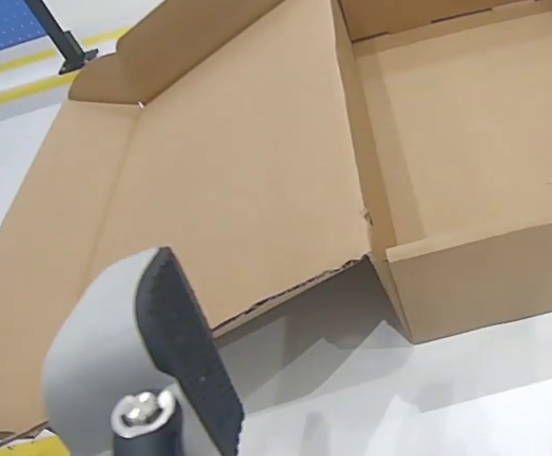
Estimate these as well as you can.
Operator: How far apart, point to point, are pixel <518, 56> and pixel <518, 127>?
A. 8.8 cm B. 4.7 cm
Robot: A.
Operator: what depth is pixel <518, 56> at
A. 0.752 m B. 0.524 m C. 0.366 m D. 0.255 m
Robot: C.
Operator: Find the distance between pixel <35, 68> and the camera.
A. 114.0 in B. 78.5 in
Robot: B.
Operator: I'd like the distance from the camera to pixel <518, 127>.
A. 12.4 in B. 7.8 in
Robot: A.
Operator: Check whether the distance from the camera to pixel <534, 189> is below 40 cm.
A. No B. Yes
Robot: B.
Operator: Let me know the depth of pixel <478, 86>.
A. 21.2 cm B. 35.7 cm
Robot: B.
